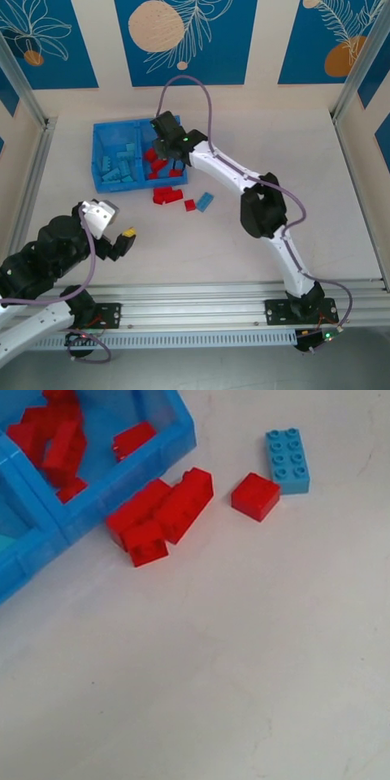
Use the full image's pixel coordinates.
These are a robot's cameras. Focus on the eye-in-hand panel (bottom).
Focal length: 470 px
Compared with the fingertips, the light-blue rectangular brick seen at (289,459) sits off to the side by eleven centimetres right.
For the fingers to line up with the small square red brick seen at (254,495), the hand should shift eight centimetres right.
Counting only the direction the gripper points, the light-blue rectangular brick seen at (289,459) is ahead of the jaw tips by thirty-three centimetres.
